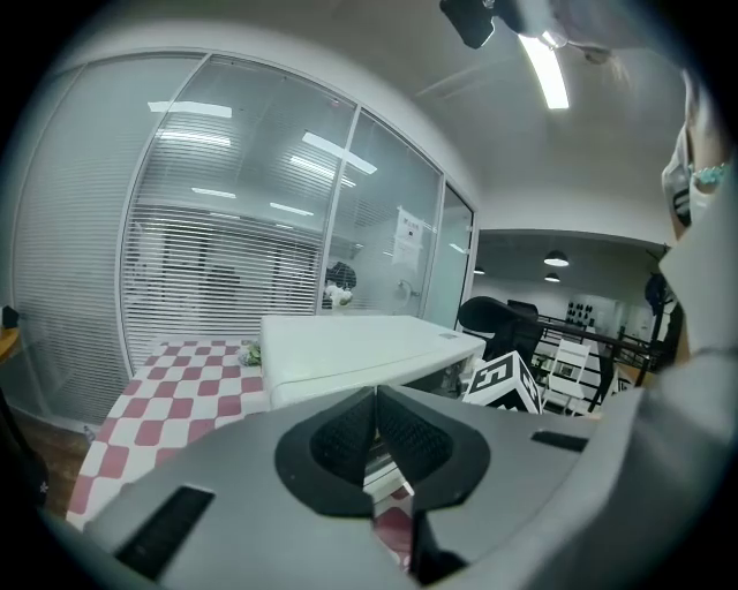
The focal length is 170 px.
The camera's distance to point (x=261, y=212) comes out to 73 cm.
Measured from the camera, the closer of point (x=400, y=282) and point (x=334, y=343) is point (x=334, y=343).
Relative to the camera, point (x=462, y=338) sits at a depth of 36 cm.
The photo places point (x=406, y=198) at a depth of 127 cm.
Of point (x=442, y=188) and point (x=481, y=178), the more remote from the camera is point (x=481, y=178).
